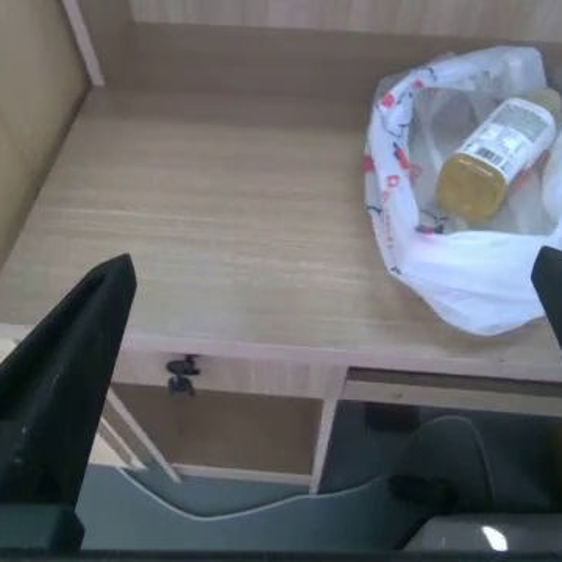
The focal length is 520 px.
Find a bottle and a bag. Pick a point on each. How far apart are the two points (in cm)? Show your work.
Bottle: at (511, 139), depth ≈ 48.5 cm
Bag: at (462, 263), depth ≈ 38.4 cm
Difference across the image ≈ 14.6 cm
Depth difference = 48.5 - 38.4 = 10.1 cm
Distance = sqrt(difference across the image^2 + depth difference^2) = sqrt(14.6^2 + 10.1^2) = 17.8 cm
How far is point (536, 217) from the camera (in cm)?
50.3
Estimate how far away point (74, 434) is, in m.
0.10
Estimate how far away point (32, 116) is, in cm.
52.6
